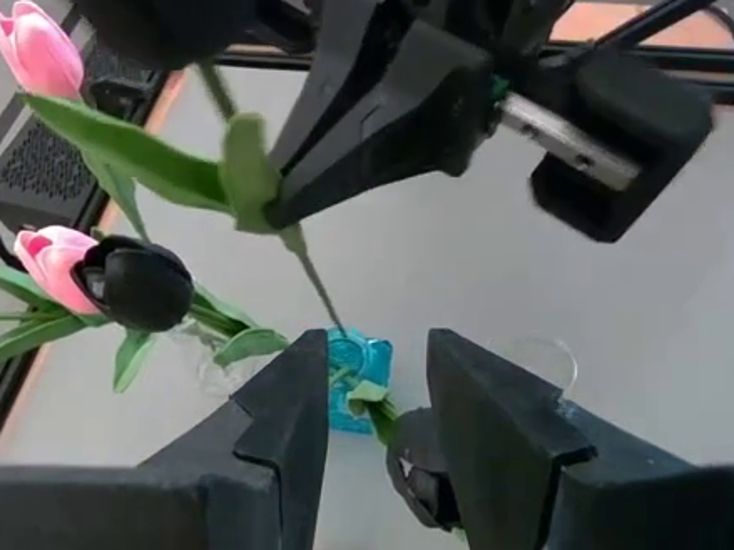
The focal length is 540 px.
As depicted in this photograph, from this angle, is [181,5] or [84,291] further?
[84,291]

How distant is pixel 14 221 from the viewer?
3.334ft

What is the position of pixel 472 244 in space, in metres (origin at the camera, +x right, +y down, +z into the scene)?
(0.107, -0.031, 0.566)

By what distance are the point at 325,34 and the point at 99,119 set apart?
0.276 ft

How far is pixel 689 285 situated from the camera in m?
0.536

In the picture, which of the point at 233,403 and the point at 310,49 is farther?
the point at 310,49

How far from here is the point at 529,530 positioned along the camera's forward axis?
0.220 ft

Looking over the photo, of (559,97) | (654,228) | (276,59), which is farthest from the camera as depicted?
(276,59)

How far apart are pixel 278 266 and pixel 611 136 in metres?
0.425

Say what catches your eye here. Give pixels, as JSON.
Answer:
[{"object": "blue vase", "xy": [358, 373]}]

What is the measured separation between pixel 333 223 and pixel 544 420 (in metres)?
0.522

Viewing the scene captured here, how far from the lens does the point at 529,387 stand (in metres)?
0.080

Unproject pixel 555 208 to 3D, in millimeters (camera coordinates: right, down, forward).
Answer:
(67, -24, 198)

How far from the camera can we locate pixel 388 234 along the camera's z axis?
57.5cm

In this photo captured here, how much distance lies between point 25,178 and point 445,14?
1.061m

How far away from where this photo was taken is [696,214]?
57.4 centimetres

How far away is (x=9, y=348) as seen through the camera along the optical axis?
273 millimetres

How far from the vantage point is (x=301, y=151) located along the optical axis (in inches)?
6.77
